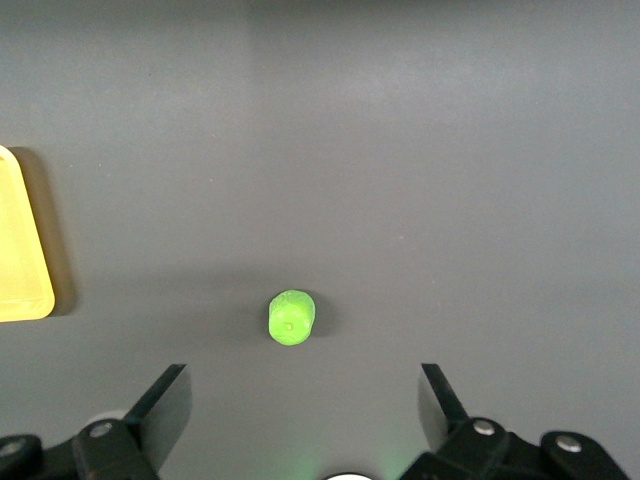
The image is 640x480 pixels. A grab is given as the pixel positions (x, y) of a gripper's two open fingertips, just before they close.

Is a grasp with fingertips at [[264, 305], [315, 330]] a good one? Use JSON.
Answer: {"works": true}

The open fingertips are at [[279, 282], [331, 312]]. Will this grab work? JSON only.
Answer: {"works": false, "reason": "misses"}

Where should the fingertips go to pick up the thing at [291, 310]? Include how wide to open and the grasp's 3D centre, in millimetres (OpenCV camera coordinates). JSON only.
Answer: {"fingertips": [[262, 311], [319, 323]], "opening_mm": 85, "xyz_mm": [-47, 112, 572]}

